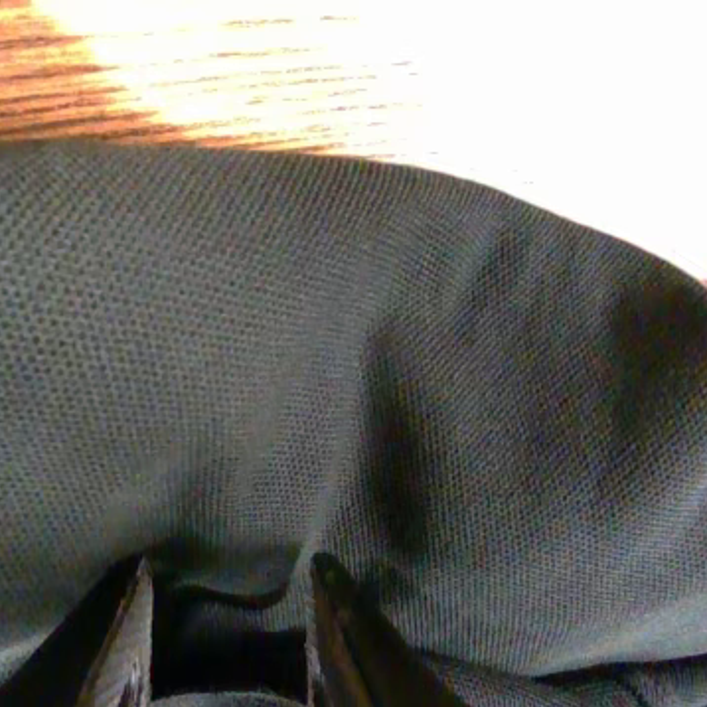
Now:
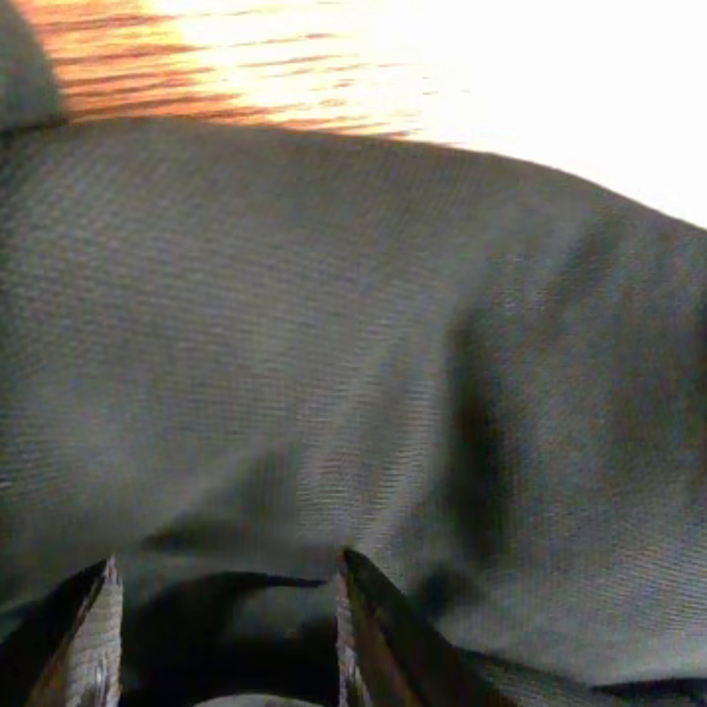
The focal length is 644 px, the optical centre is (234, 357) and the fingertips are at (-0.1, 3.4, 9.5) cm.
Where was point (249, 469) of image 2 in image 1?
[173, 485]
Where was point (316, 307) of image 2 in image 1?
[228, 318]
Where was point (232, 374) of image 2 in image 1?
[145, 390]
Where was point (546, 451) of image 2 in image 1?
[464, 453]
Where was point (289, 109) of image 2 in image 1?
[204, 126]
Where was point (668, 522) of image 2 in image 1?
[581, 518]
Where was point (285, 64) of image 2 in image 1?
[199, 82]
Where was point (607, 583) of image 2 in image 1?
[528, 579]
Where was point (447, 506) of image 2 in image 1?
[373, 509]
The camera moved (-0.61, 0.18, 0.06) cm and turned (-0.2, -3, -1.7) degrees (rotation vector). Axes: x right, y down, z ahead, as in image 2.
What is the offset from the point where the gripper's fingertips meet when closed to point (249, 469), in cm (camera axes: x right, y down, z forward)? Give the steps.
Match in image 1: (173, 485)
Lens distortion: small
With the camera's turn undone = (173, 485) rotated by (0.2, 3, 1.7) degrees = (203, 481)
Shift in x = 203 − 249 = -46 px
Pixels from centre = 203 − 234 = -31 px
Depth = (focal length × move right − pixels from centre × move ahead) ÷ shift = (644 × (-0.61) − (-31) × 0.06) ÷ (-46) = (-392.84 − (-1.86)) ÷ (-46) = -390.98 ÷ (-46) = 8.5 cm
Right of the camera = (x − centre x) × depth ÷ focal length = (249 − 234) × 8.5 ÷ 644 = 0.2 cm
Down from the camera = (y − centre y) × depth ÷ focal length = (469 − 357) × 8.5 ÷ 644 = 1.5 cm
Offset = (right, down, depth) − fingertips = (0.2, 1.5, 8.5) − (-0.1, 3.4, 9.5) = (0.3, -1.9, -1.0) cm
Is that point where the fingertips would close? no
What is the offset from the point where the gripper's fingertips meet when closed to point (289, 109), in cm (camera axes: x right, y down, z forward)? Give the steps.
Match in image 1: (204, 126)
Lens distortion: small
With the camera's turn undone = (204, 126) rotated by (0.2, 3, 1.7) degrees = (245, 123)
Shift in x = 245 − 289 = -44 px
Pixels from centre = 245 − 234 = 11 px
Depth = (focal length × move right − pixels from centre × move ahead) ÷ shift = (644 × (-0.61) − 11 × 0.06) ÷ (-44) = (-392.84 − 0.66) ÷ (-44) = -393.5 ÷ (-44) = 8.9 cm
Right of the camera = (x − centre x) × depth ÷ focal length = (289 − 234) × 8.9 ÷ 644 = 0.8 cm
Down from the camera = (y − centre y) × depth ÷ focal length = (109 − 357) × 8.9 ÷ 644 = -3.4 cm
Offset = (right, down, depth) − fingertips = (0.8, -3.4, 8.9) − (-0.1, 3.4, 9.5) = (0.9, -6.8, -0.6) cm
Is that point where the fingertips would close? no
